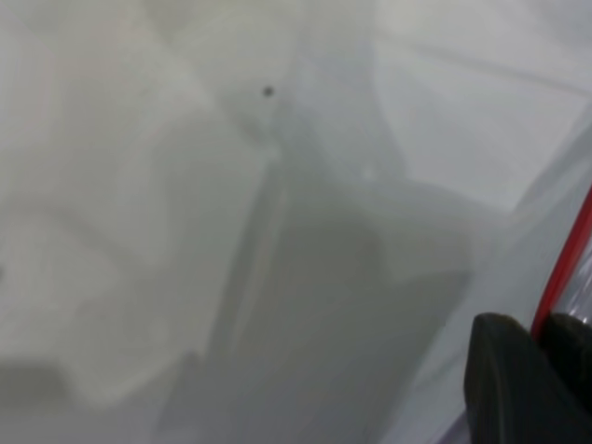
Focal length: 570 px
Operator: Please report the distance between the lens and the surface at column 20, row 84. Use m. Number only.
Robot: 0.207
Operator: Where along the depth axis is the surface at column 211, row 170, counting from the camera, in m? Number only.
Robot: 0.240
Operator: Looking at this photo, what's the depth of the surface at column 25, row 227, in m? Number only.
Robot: 0.198
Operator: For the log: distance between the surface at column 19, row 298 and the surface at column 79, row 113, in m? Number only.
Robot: 0.071
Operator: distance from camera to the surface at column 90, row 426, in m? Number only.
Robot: 0.199
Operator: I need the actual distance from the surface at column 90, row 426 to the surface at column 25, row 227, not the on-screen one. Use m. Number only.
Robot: 0.072
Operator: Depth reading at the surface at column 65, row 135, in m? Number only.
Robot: 0.211
